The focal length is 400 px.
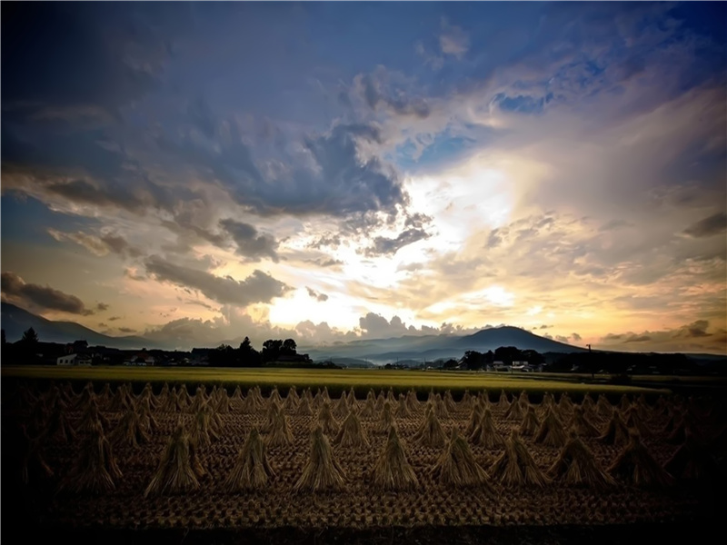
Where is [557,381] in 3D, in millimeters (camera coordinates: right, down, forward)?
(19147, 10807, 39688)

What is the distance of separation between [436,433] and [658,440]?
9960 mm

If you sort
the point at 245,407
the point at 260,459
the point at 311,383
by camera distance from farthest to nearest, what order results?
the point at 311,383, the point at 245,407, the point at 260,459

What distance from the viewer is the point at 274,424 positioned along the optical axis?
1381 centimetres

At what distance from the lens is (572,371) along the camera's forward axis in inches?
2719

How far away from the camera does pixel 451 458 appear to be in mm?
9828

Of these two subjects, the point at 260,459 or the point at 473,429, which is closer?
the point at 260,459

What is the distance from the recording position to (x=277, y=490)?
28.6ft

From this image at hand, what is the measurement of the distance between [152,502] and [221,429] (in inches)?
307

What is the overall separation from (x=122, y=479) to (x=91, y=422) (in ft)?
15.6

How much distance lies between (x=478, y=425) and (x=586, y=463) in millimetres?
5060

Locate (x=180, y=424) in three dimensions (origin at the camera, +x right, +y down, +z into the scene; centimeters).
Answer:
(-419, 349, 921)

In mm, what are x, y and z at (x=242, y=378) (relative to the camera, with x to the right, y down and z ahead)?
(-9107, 7947, 30188)

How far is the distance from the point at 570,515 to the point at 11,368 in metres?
43.7

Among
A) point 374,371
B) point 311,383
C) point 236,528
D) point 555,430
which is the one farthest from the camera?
point 374,371

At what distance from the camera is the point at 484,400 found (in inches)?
840

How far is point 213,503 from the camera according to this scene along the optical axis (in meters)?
7.88

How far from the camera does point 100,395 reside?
914 inches

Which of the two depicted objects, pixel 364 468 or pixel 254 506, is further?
pixel 364 468

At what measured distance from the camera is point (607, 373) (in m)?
60.4

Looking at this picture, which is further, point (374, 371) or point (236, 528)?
point (374, 371)

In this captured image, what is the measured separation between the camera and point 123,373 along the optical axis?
1245 inches

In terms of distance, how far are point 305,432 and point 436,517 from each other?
8788 millimetres
